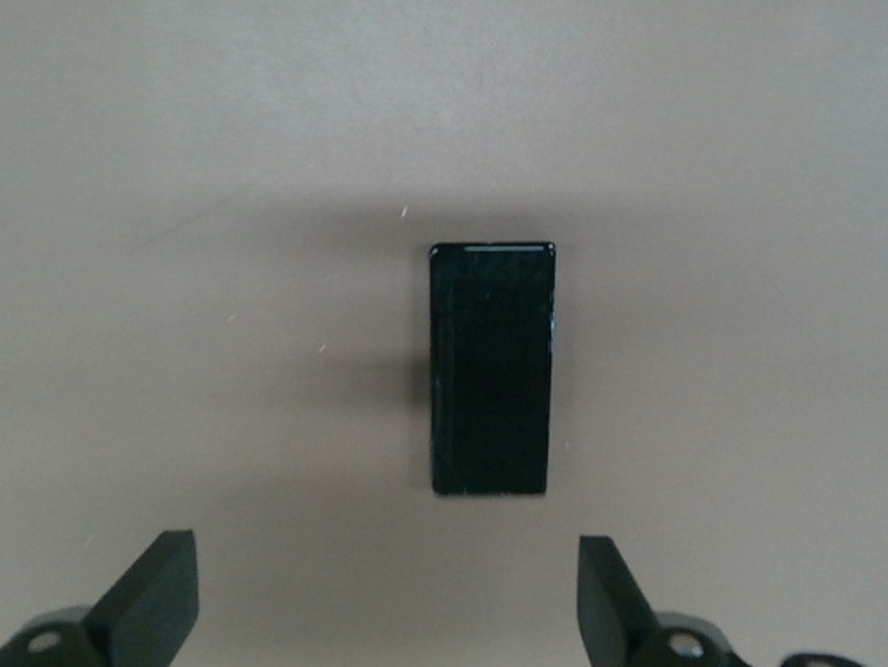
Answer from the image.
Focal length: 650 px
what's the side-to-side gap from the fingers to the black phone @ <493, 287> -> 4.5 cm right to line up with the black phone @ <493, 287>.
